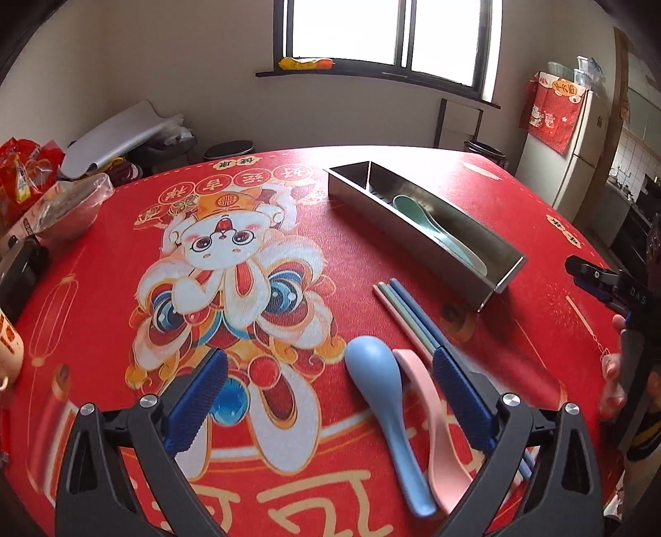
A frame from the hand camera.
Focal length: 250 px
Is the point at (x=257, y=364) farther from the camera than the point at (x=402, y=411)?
Yes.

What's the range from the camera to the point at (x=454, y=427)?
147 mm.

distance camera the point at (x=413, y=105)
1142 mm.

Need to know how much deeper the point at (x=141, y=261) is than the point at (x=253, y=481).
140 mm.

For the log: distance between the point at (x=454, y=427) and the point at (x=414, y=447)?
35 mm.

